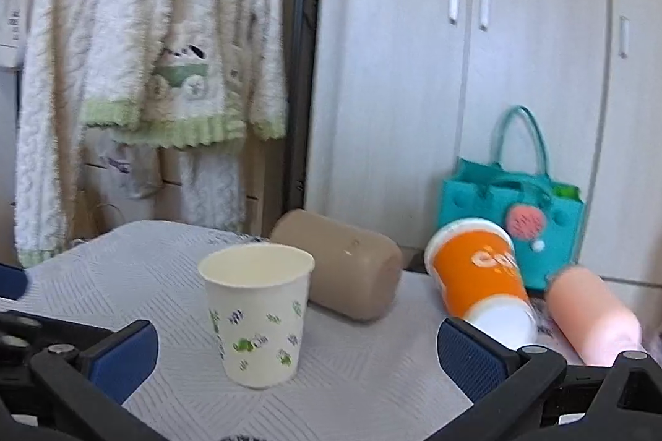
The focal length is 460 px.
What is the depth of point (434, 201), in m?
1.047
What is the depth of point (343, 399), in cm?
28.1
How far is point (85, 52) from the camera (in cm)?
90.2
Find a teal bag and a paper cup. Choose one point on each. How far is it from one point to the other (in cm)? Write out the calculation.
Teal bag: pixel (536, 209), depth: about 77.6 cm
Paper cup: pixel (275, 318), depth: about 26.8 cm
Gap in the image plane: about 46.9 cm
Depth gap = 77.6 - 26.8 = 50.8 cm
Total distance = sqrt(gap in the image plane^2 + depth gap^2) = sqrt(46.9^2 + 50.8^2) = 69.1 cm
